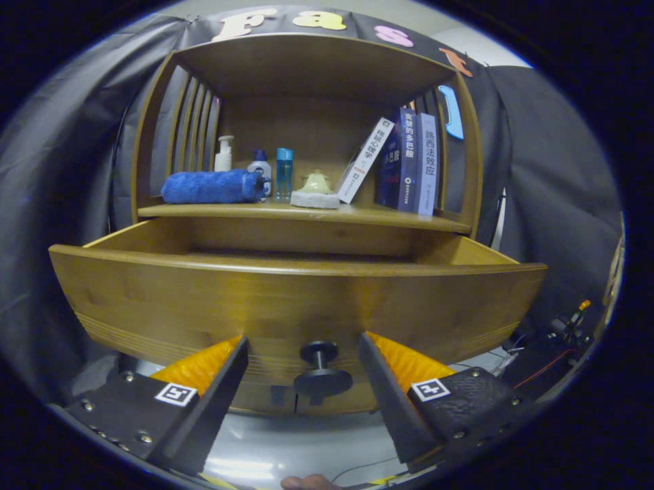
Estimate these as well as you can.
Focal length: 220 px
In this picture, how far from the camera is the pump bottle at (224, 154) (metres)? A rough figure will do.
0.47 m

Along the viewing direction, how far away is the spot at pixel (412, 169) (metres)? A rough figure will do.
0.42 m

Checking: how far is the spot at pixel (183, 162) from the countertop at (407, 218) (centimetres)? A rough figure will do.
44 cm

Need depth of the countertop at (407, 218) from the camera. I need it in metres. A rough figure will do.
0.31 m

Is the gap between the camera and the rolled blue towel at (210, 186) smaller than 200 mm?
no

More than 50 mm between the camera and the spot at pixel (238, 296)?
yes

